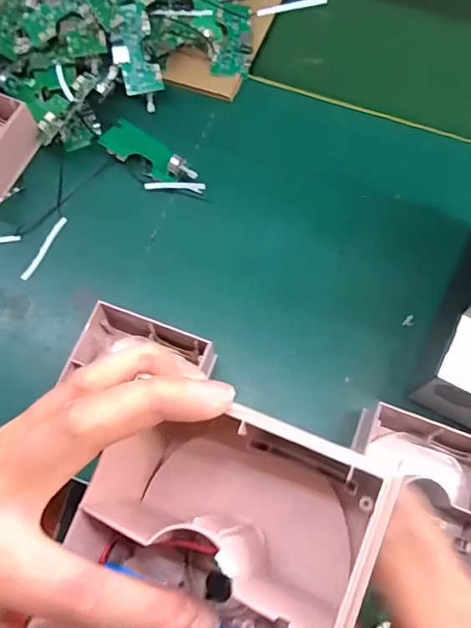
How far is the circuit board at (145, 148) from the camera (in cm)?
49.9
